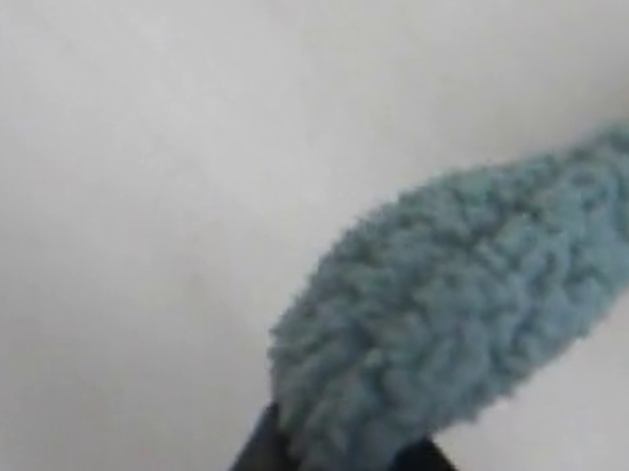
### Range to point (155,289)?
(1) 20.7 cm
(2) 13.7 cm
1

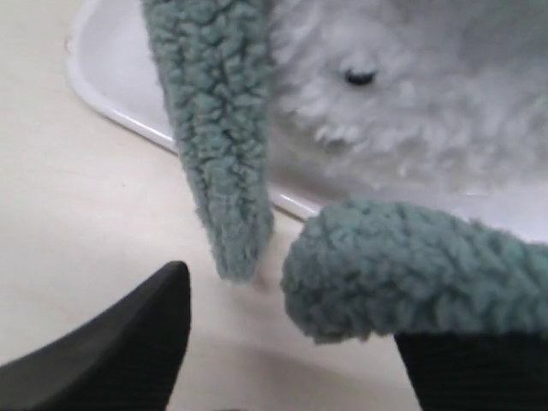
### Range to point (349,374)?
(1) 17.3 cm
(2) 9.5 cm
1

